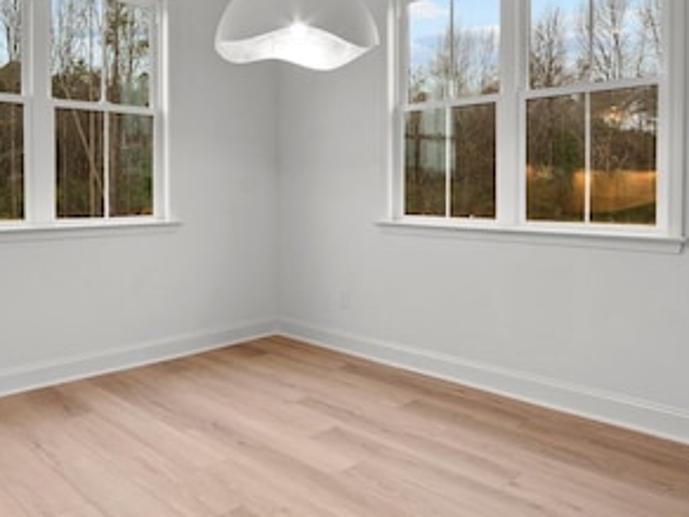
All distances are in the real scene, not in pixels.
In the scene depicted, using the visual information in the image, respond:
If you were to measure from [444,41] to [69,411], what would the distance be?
3.01 meters

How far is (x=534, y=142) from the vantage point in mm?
3473

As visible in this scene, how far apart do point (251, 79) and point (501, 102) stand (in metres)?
1.93

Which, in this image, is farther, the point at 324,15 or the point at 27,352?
the point at 27,352

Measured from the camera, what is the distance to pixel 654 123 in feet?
10.0

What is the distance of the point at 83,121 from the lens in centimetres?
372

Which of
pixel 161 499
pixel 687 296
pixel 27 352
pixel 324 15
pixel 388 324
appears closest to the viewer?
pixel 324 15

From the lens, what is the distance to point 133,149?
4.01 m

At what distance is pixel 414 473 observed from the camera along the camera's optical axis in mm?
2701

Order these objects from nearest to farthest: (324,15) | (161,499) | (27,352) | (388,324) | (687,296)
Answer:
(324,15), (161,499), (687,296), (27,352), (388,324)

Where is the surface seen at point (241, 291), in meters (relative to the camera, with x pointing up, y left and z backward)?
(-0.23, 0.77, -4.65)

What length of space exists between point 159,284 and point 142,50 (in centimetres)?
156

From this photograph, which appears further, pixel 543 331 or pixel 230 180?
pixel 230 180

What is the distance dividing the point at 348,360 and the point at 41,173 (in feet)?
7.37

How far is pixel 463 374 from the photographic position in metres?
3.81

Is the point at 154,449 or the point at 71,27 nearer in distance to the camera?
the point at 154,449

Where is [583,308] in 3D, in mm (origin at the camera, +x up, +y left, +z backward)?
(-231, -1197, -3292)

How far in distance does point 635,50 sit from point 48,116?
3.20m

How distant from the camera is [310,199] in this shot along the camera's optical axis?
15.1 ft

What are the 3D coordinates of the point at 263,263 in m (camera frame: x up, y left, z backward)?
(-0.02, 0.63, -4.78)

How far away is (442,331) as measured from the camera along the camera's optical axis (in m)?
3.90

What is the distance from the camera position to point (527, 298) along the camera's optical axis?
350 centimetres

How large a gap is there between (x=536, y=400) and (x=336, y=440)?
1176 mm
